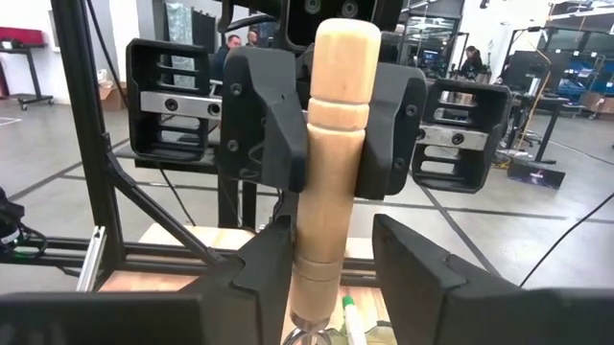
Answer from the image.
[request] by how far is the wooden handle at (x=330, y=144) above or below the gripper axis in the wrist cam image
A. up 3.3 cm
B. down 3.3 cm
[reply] A.
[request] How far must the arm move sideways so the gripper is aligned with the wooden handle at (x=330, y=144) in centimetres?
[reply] left 0.3 cm
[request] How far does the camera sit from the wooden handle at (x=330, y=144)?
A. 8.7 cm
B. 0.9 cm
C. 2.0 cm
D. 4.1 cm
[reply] A.
